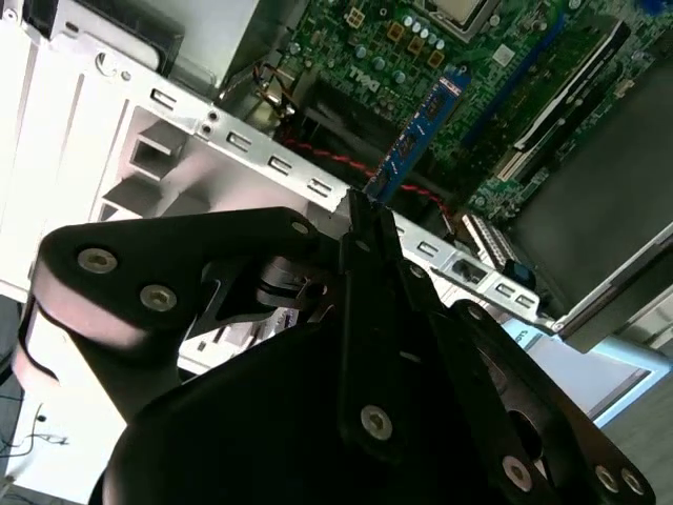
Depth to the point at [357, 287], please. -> 3.9 in
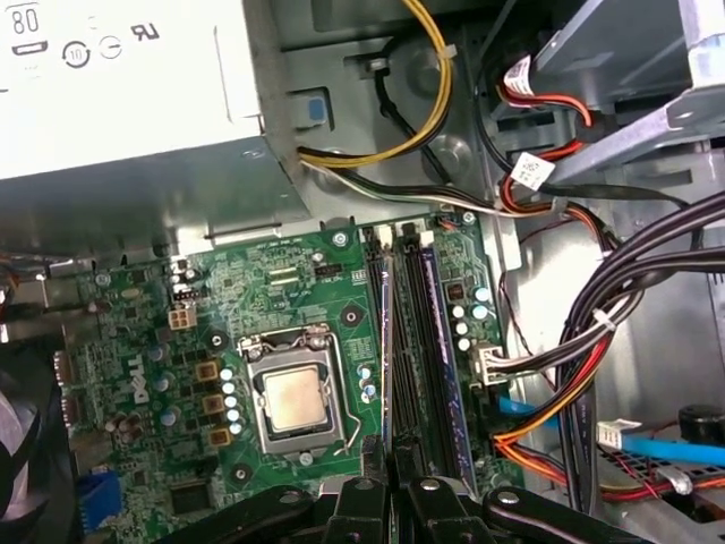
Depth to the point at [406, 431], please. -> 9.6 in
